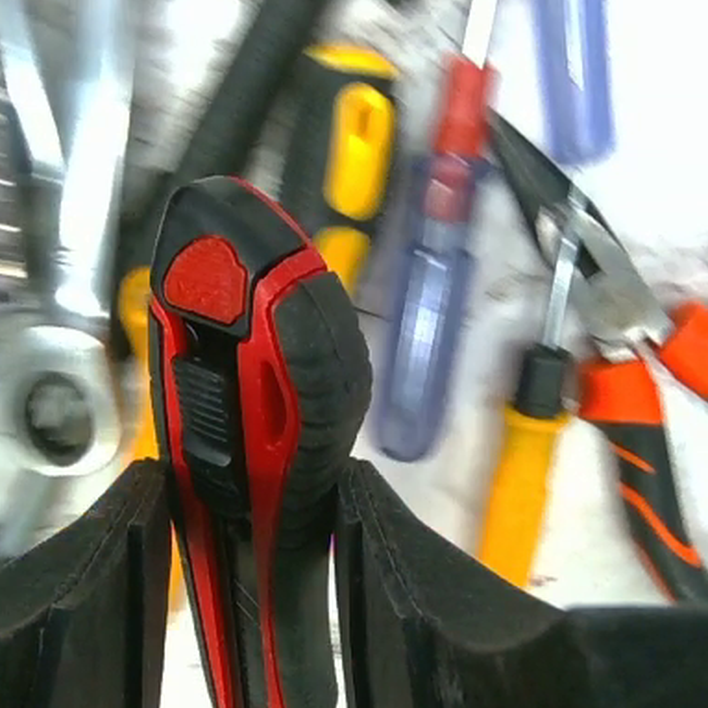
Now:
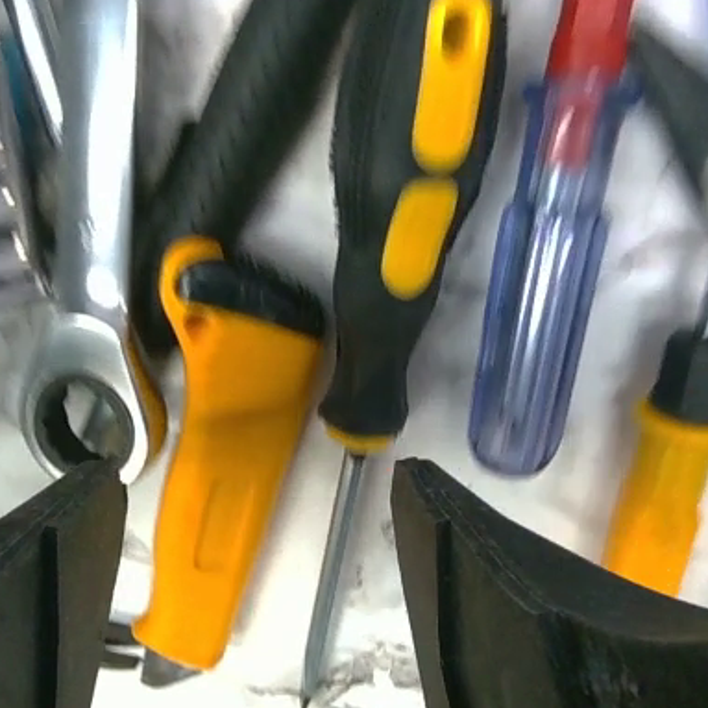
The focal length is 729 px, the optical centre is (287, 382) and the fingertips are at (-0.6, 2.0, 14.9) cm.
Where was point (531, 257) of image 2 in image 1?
[422, 289]
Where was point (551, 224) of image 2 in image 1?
[435, 264]
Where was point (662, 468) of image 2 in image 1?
[518, 455]
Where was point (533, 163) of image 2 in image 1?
[421, 218]
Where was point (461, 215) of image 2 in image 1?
[371, 255]
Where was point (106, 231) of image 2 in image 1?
[86, 258]
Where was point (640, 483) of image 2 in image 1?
[502, 467]
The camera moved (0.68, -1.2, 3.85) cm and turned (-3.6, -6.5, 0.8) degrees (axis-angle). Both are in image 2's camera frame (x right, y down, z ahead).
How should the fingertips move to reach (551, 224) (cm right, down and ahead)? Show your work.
Same point in image 1: (435, 264)
Lens distortion: small, but the parallax is too slight for a reliable depth
Depth ≈ 14.1 cm
Right of the camera = (x - centre x) * depth / focal length = (551 - 287) * 14.1 / 729 = 5.1 cm
Down from the camera = (y - centre y) * depth / focal length = (224 - 382) * 14.1 / 729 = -3.1 cm
From the fingertips = (right, down, depth) - fingertips = (5.1, -3.1, 14.1) - (-0.6, 2.0, 14.9) = (5.7, -5.1, -0.8) cm
Between the fingers? no
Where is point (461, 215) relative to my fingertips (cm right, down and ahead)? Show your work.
Same point in image 1: (371, 255)
Lens distortion: small, but the parallax is too slight for a reliable depth
Depth ≈ 14.1 cm
Right of the camera = (x - centre x) * depth / focal length = (461 - 287) * 14.1 / 729 = 3.4 cm
Down from the camera = (y - centre y) * depth / focal length = (215 - 382) * 14.1 / 729 = -3.2 cm
From the fingertips = (right, down, depth) - fingertips = (3.4, -3.2, 14.1) - (-0.6, 2.0, 14.9) = (4.0, -5.2, -0.8) cm
Between the fingers? no
